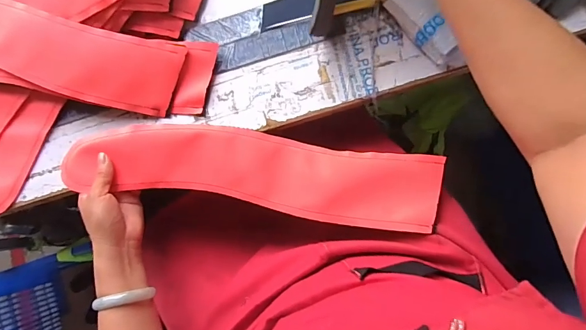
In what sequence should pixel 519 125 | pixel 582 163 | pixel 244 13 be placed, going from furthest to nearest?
pixel 244 13 → pixel 519 125 → pixel 582 163

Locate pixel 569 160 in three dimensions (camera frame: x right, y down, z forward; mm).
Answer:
(205, -3, 302)

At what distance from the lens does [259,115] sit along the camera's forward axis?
0.482 meters

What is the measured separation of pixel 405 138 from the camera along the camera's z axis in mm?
1035

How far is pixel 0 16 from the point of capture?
1.480 ft

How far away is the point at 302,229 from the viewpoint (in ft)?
1.802

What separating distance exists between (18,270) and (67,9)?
912mm

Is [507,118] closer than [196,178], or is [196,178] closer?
[507,118]

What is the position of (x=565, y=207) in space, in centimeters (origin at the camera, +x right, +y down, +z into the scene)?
(20.2, 3.2, 30.2)

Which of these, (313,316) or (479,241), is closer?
(313,316)

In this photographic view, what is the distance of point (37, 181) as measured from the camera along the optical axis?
487mm

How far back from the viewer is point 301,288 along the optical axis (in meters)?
0.428

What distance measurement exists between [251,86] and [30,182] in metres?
0.328

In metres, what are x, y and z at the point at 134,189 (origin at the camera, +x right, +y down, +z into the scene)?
(-0.203, 0.031, 0.467)

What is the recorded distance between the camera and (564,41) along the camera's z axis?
1.001 ft

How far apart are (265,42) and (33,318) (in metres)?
1.120

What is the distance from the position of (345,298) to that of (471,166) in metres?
0.720

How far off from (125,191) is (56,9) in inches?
9.52

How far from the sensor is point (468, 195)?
100.1cm

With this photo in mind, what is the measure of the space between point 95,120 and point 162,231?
185 millimetres

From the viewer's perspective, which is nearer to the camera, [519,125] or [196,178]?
[519,125]

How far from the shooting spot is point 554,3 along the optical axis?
46.0 centimetres

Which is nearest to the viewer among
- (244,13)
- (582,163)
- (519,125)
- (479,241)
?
(582,163)
